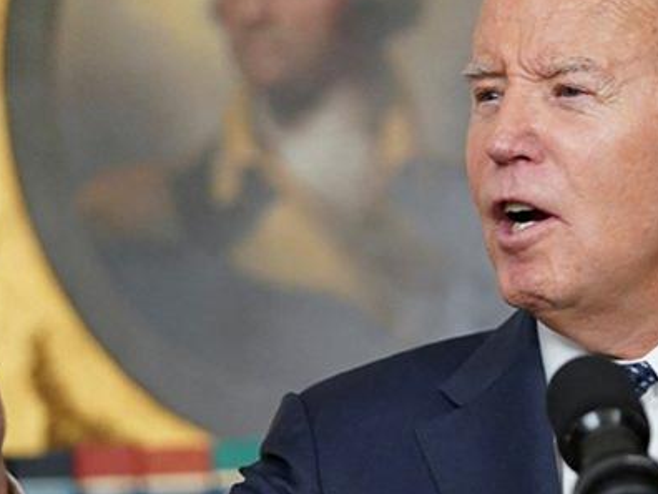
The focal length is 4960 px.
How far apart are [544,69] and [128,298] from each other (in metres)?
5.96

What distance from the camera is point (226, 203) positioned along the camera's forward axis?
11.7 meters

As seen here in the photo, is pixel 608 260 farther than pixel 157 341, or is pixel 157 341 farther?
pixel 157 341

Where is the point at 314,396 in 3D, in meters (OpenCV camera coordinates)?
(-0.02, 0.17, 5.80)

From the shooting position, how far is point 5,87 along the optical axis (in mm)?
11497

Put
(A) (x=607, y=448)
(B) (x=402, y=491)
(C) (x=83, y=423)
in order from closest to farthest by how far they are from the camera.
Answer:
(A) (x=607, y=448), (B) (x=402, y=491), (C) (x=83, y=423)

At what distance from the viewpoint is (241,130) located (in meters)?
11.7

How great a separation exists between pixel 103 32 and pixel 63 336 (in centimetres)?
78

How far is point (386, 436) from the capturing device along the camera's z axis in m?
5.65

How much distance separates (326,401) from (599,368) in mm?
1919

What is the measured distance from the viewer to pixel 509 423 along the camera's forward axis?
18.6 ft

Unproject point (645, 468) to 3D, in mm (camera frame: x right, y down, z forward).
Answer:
(232, 162, 3643)

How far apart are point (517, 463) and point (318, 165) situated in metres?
6.18

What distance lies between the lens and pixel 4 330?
445 inches

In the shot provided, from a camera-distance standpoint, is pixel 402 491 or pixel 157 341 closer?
pixel 402 491

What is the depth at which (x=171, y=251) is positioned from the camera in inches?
456

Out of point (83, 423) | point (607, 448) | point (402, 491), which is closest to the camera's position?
point (607, 448)

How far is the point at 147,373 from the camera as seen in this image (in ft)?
37.4

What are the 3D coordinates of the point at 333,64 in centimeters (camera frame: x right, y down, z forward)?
(1, -43, 1176)

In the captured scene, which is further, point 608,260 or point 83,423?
point 83,423

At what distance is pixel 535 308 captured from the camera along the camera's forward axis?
18.3ft

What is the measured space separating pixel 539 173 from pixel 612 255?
14 centimetres

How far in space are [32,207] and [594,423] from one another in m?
7.78
